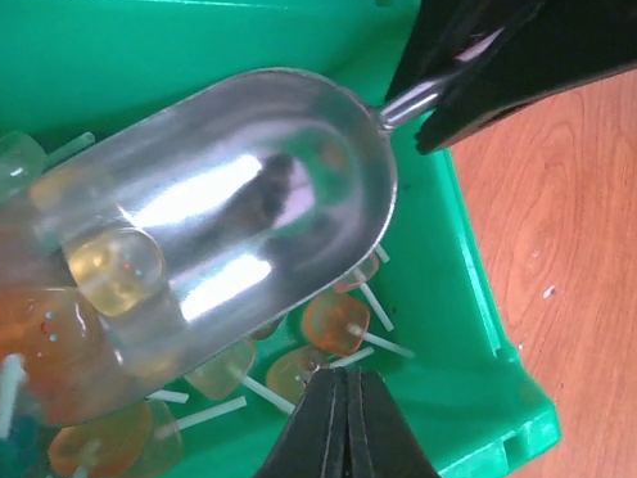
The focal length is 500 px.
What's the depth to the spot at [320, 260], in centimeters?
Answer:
The camera is separated from the spot at [320, 260] by 13.8 centimeters.
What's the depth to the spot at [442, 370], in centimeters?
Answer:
The camera is separated from the spot at [442, 370] by 17.3 centimeters.
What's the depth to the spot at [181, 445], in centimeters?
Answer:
The camera is separated from the spot at [181, 445] by 14.5 centimeters.
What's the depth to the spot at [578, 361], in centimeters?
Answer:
The camera is separated from the spot at [578, 361] by 24.4 centimeters.
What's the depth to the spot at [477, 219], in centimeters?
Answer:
The camera is separated from the spot at [477, 219] by 23.1 centimeters.
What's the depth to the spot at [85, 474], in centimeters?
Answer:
The camera is separated from the spot at [85, 474] by 13.0 centimeters.
